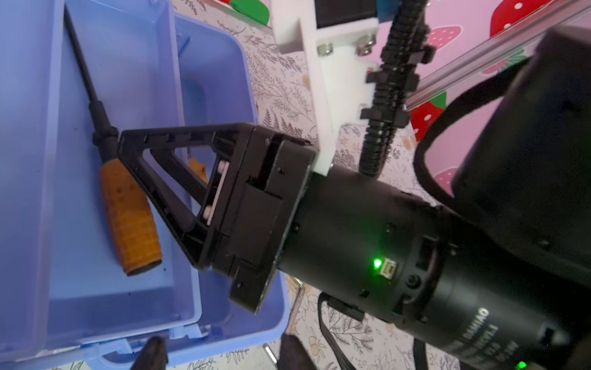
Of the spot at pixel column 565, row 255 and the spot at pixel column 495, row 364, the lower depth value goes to the spot at pixel column 565, row 255.
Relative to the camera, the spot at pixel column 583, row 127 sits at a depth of one hundred two millimetres.
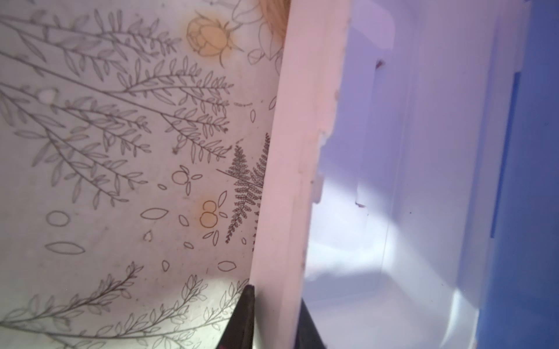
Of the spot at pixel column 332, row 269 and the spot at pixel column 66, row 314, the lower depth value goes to the spot at pixel column 66, row 314.
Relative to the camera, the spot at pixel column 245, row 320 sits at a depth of seventy millimetres.
